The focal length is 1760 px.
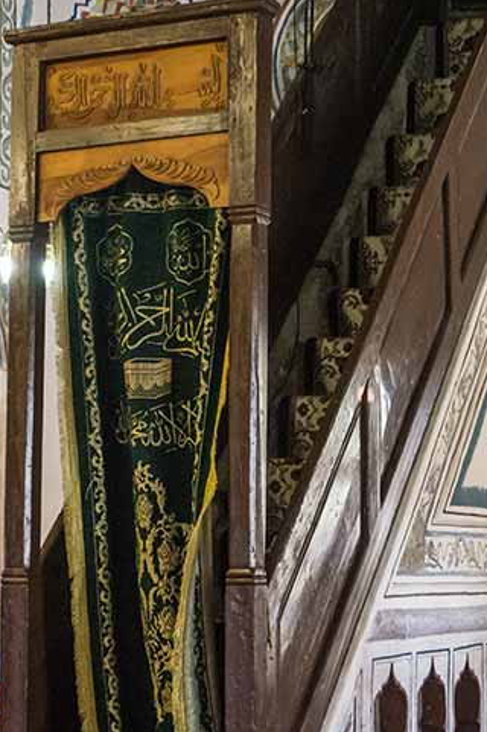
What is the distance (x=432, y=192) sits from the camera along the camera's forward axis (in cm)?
542

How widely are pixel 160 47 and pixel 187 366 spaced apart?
0.80m

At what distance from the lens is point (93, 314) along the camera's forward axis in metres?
4.50

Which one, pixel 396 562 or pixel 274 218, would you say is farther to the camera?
pixel 274 218

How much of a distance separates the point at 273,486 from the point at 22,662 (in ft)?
4.01

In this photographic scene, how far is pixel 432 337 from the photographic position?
5.40 metres

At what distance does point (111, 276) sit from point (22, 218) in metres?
0.29

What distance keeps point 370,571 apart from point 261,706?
84 cm

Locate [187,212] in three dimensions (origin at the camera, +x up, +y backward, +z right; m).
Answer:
(0.38, -4.38, -0.14)

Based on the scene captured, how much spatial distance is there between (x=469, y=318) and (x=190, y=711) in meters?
1.95

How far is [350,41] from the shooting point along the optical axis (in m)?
6.99

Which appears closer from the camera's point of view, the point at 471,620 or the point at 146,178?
the point at 146,178

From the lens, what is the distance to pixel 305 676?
444cm

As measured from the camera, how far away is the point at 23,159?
4.55 m

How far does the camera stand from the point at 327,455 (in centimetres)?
462

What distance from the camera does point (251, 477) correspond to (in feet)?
13.6

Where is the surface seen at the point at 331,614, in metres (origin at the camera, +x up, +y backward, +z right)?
(-0.66, -4.65, 0.23)

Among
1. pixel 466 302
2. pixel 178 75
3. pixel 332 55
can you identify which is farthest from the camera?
pixel 332 55

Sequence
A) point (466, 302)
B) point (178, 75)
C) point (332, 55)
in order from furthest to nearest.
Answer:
point (332, 55)
point (466, 302)
point (178, 75)

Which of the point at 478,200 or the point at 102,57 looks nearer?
the point at 102,57

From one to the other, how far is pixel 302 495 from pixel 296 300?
189 cm

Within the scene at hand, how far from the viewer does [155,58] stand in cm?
440

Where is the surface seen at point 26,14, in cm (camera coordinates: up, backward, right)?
(249, -1254, -154)
